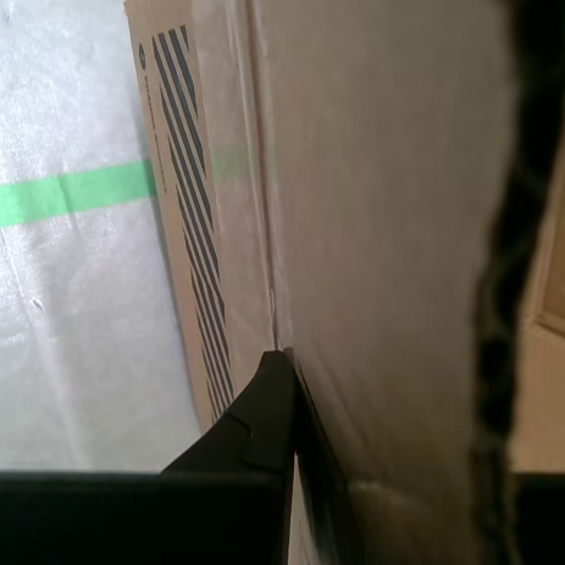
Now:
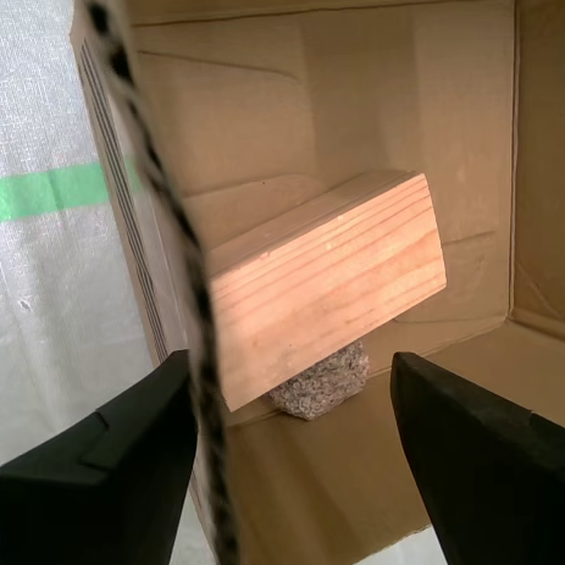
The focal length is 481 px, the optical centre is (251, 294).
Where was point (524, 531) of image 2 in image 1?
on the gripper
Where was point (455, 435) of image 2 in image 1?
on the gripper
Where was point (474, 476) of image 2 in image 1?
on the gripper
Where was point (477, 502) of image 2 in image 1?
on the gripper
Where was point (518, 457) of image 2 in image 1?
on the gripper
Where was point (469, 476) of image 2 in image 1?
on the gripper
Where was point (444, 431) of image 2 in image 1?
on the gripper
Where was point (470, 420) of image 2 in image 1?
on the gripper
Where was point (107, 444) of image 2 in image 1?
on the gripper
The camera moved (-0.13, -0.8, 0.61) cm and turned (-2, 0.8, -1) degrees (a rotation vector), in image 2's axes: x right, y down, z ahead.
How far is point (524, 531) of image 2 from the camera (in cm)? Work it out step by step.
In image 1: it moves with the camera, so can't triangulate
Depth by eye ≈ 6.2 cm
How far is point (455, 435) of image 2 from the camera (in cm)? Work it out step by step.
In image 1: it moves with the camera, so can't triangulate
Depth by eye ≈ 7.8 cm
